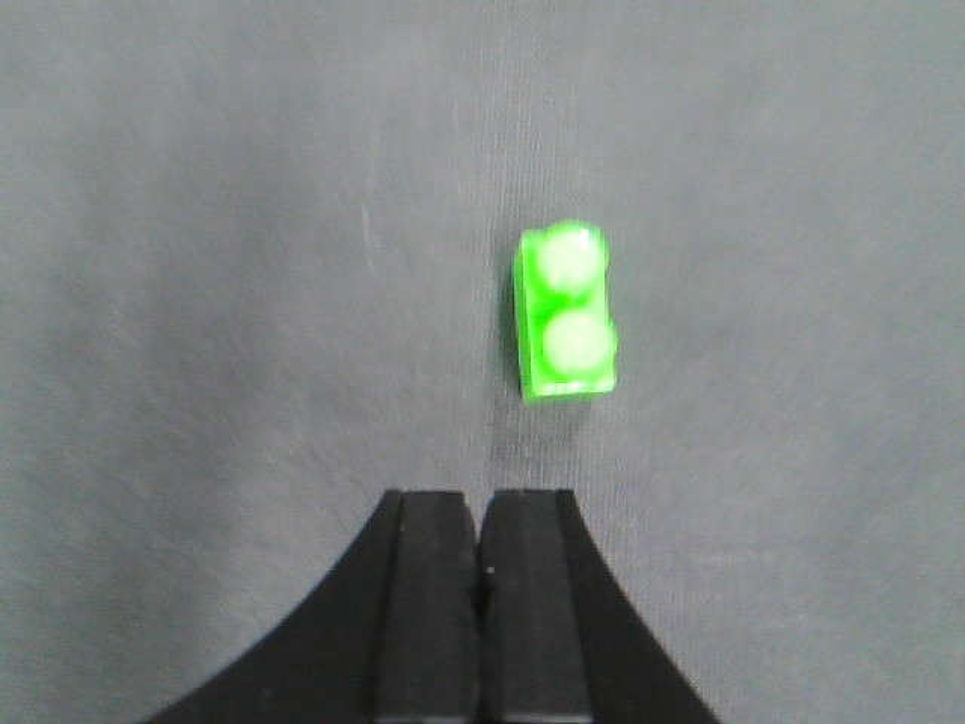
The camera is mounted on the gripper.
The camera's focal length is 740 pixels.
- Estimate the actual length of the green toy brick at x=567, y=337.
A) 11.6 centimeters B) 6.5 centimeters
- B)
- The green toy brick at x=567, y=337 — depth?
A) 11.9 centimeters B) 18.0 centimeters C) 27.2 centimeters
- C)
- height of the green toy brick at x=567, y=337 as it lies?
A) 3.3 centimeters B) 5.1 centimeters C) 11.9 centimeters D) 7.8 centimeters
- B)
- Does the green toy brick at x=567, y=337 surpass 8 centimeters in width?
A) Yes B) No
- B)
